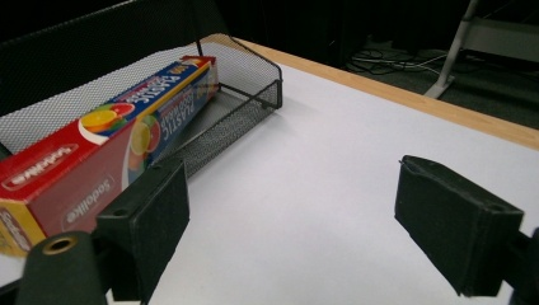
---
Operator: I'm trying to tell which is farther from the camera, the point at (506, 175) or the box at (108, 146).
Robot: the point at (506, 175)
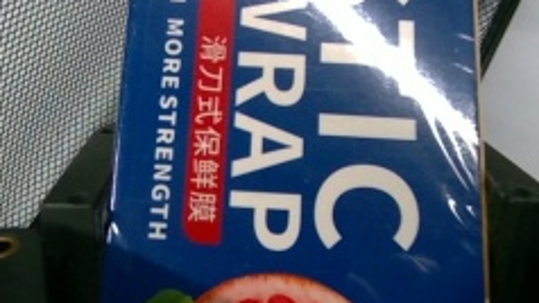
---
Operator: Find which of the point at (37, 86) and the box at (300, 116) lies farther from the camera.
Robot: the point at (37, 86)
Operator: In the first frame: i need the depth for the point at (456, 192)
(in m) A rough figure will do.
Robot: around 0.07 m
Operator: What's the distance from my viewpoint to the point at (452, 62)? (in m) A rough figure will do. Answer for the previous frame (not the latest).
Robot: around 1.51 m
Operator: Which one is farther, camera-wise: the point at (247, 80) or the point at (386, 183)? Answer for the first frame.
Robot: the point at (247, 80)
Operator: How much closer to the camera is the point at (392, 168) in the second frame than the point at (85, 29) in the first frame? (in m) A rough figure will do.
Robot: 0.26 m
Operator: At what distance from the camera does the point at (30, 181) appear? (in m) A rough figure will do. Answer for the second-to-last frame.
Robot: around 0.19 m
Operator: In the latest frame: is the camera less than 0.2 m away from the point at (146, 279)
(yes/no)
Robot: yes
